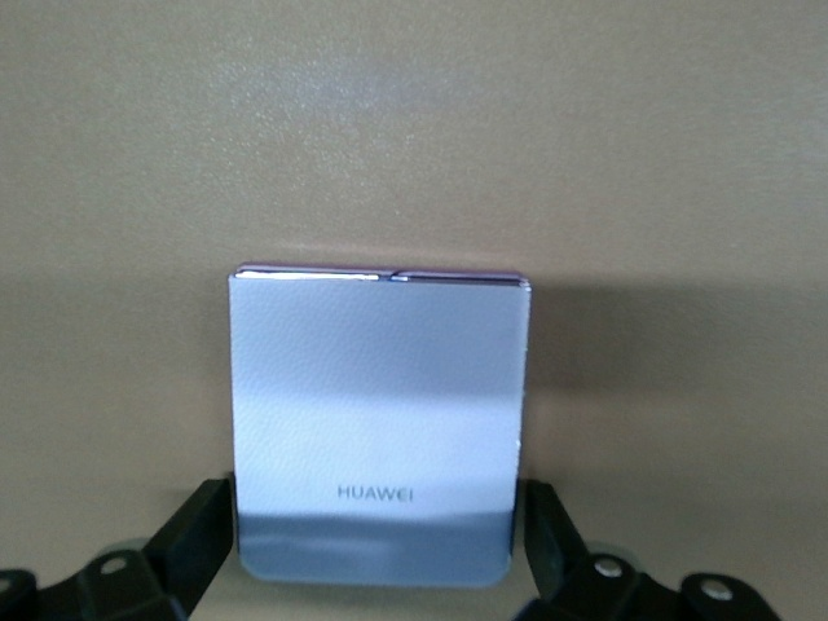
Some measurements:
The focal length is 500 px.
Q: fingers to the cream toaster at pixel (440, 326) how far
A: The camera can't see the cream toaster from here.
Q: Point to a can.
A: There isn't a can in this view.
Q: Give the pixel coordinates of a phone.
A: (378, 428)
